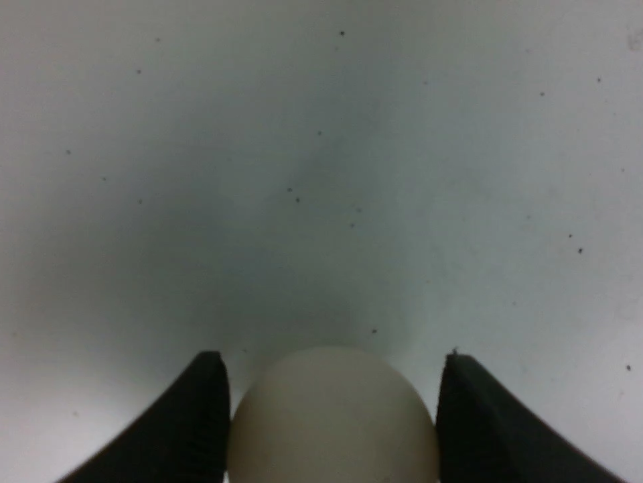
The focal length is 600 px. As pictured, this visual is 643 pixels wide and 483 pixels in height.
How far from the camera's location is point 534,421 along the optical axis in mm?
90

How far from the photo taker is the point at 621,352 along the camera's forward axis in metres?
0.142

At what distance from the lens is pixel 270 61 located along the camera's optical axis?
128mm

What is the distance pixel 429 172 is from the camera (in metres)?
0.134

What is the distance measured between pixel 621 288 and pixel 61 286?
0.124 meters

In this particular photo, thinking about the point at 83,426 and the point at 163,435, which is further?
the point at 83,426

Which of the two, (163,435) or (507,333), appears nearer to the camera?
(163,435)

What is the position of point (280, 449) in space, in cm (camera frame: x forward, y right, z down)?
(10.2, -0.7, 3.5)

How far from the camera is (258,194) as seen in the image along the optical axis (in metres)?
0.129

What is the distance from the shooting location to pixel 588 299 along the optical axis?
14.1cm

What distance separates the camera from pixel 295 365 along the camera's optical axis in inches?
4.70

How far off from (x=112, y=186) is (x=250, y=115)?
1.26 inches

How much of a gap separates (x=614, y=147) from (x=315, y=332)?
81 mm

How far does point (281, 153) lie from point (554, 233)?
6.5cm

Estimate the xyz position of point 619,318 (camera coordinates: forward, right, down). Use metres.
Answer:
(0.142, 0.070, 0.018)

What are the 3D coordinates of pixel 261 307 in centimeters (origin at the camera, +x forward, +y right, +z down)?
(13.0, -1.3, 1.4)

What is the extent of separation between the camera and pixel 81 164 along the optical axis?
123mm

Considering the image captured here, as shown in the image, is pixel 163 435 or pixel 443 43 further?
pixel 443 43

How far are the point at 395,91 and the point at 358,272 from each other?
40 mm

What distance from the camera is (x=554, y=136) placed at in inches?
5.42
